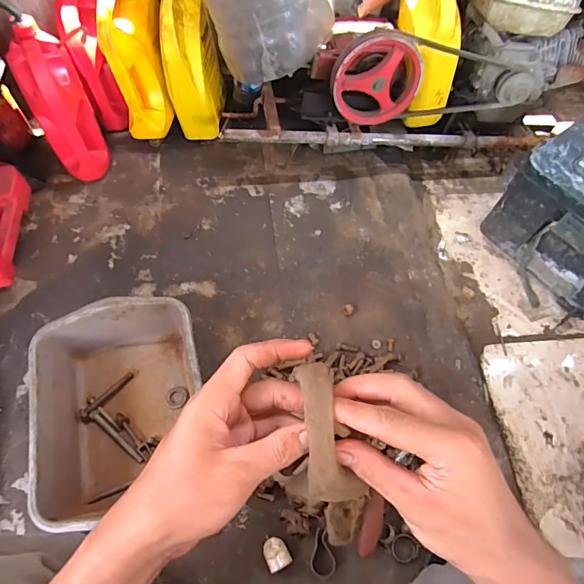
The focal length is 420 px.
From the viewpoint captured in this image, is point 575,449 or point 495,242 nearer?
point 575,449

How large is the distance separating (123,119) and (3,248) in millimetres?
446

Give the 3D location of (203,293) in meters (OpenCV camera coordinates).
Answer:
(-0.186, 0.003, 0.883)

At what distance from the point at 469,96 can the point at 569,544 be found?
92.5 cm

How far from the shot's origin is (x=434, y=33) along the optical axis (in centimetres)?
82.4

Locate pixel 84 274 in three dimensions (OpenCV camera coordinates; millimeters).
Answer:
(-441, -37, 889)

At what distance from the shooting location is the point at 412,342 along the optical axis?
0.848 m

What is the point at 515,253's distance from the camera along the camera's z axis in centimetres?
96.0

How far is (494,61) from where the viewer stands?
2.970 feet

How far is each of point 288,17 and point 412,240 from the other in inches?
20.28

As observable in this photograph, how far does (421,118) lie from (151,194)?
0.666m

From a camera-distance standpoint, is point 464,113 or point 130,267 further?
point 464,113

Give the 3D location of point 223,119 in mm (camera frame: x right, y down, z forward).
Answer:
(-178, -446, 1081)

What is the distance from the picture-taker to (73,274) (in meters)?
0.890

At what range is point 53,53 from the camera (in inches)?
32.32

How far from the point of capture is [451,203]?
1050 mm

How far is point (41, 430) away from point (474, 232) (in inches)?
38.21

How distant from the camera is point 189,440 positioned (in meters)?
0.235

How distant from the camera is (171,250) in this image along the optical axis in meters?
0.934

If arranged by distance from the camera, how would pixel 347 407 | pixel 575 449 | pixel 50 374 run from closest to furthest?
pixel 347 407 → pixel 50 374 → pixel 575 449

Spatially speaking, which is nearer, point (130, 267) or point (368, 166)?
point (130, 267)

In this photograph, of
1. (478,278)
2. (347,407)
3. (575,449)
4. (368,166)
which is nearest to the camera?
(347,407)

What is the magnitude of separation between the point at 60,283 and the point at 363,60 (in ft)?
2.561
